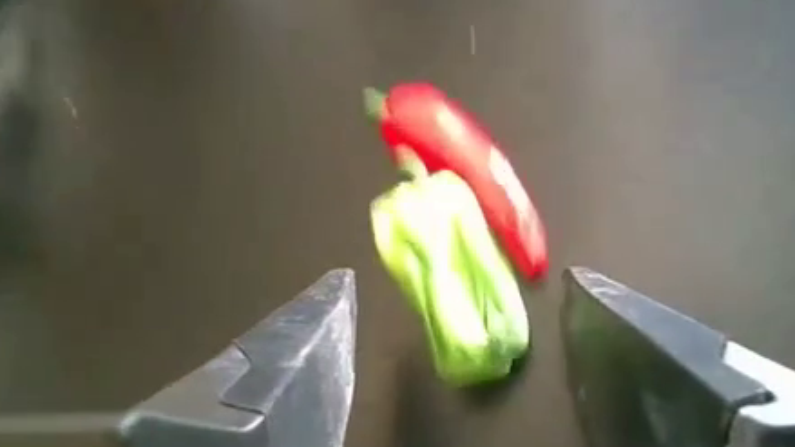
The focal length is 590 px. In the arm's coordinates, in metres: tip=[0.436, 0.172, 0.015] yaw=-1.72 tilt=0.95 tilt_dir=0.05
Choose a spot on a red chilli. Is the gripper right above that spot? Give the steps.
Red chilli: at (468, 172)
Going straight down, the gripper lands at: (476, 300)
Error right in the image ≈ -0.001 m
Error up in the image ≈ 0.031 m
Image right, in the arm's axes = (cos(yaw), sin(yaw)) = (cos(-1.72), sin(-1.72)) = (-0.149, -0.989)
Image up, in the arm's axes = (-sin(yaw), cos(yaw)) = (0.989, -0.149)
Move = error right * image right + error up * image up = -0.001 * (-0.149, -0.989) + 0.031 * (0.989, -0.149) = (0.031, -0.004) m
Target = tip + move = (0.436, 0.172) + (0.031, -0.004) = (0.467, 0.168) m
Length of the move = sqrt(0.031^2 + (-0.004)^2) = 0.031 m
Lined up (within 0.02 m)? 0.031 >= 0.02, so no
